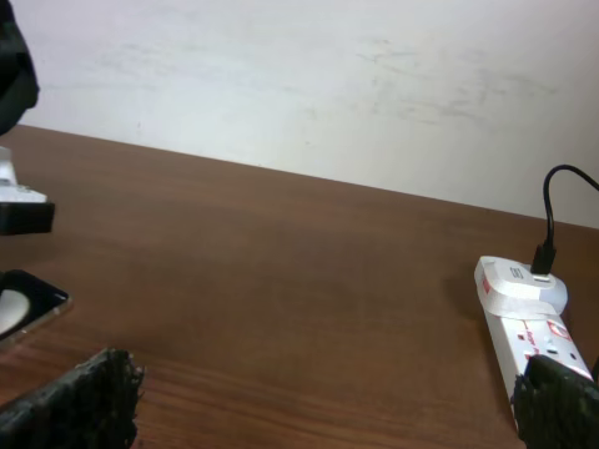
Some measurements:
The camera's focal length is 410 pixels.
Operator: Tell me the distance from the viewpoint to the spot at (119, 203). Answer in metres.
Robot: 0.494m
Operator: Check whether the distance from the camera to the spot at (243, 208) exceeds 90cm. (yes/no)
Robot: no
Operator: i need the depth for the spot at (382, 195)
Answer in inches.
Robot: 23.8in
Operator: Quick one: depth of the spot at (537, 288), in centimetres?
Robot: 32.6cm
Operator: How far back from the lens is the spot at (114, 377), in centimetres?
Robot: 9.0cm
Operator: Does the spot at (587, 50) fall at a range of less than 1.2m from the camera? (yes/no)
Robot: yes
